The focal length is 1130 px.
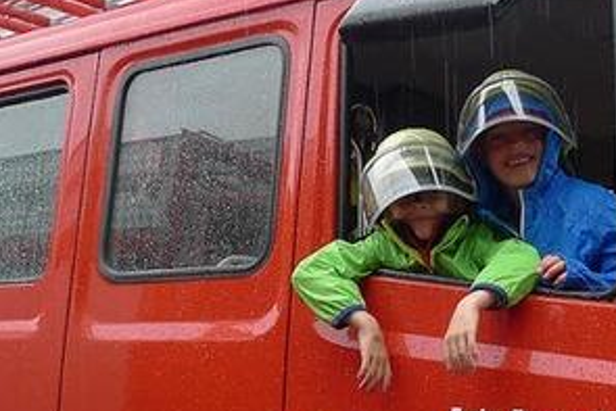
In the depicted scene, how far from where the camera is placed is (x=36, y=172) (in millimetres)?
2872

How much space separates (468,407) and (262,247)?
60 centimetres

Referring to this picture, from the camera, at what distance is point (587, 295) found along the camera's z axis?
1885 mm

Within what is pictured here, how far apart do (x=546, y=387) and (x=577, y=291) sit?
176 mm

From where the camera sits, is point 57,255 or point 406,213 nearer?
point 406,213

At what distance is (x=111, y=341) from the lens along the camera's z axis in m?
2.50

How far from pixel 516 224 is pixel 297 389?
0.52 meters

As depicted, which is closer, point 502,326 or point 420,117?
point 502,326

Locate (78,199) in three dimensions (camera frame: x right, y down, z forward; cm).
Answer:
(-53, -2, 270)

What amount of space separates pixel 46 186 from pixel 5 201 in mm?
202

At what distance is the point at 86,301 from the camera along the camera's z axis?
2.59 metres

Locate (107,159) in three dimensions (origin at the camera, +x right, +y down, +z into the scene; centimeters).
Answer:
(-46, -11, 268)

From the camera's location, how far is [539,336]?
6.19ft

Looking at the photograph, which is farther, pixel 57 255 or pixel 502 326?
pixel 57 255

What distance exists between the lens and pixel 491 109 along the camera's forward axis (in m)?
2.11

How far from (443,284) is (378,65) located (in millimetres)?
535

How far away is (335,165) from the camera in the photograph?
2.27m

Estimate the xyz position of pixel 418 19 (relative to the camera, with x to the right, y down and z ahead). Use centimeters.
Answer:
(20, -33, 199)

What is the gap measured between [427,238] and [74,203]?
3.15 feet

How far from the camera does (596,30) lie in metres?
2.11

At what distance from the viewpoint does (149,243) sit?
255 centimetres
